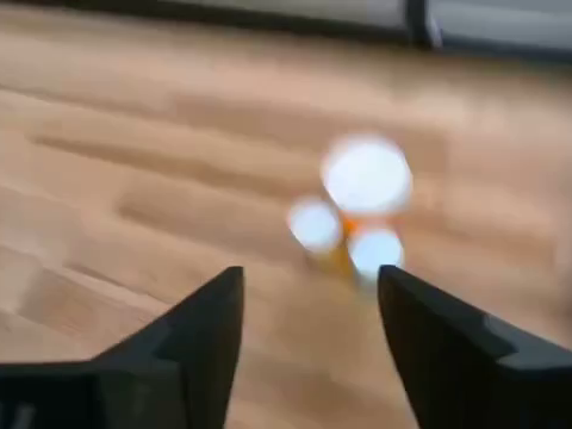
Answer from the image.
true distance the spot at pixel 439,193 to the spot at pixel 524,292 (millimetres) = 78
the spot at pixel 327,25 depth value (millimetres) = 316
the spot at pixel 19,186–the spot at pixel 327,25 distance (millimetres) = 290
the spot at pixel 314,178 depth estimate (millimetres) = 277
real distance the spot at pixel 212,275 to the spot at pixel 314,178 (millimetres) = 99
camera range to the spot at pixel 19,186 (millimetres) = 318
